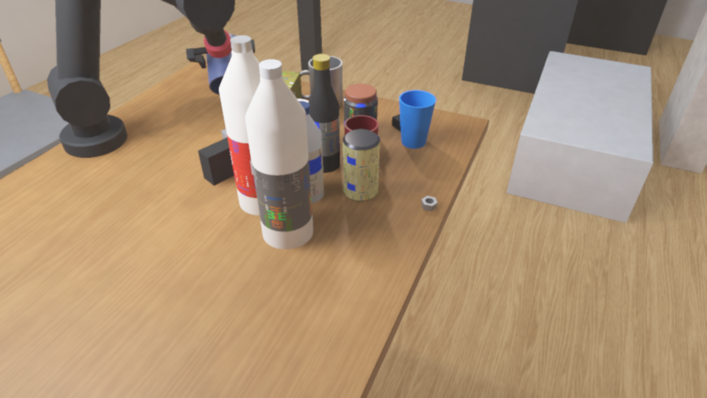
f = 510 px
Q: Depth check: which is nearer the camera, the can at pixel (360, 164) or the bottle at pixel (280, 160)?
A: The bottle.
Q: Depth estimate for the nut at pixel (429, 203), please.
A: Roughly 95.9 cm.
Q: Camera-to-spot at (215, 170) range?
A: Roughly 98.6 cm.
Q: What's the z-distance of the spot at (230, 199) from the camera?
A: Roughly 96.9 cm.
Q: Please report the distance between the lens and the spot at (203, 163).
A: Roughly 98.6 cm.
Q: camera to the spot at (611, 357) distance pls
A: Roughly 155.2 cm.
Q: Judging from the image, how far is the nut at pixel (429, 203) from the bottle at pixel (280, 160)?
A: Roughly 33.0 cm.
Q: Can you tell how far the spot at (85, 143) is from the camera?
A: Roughly 105.4 cm.
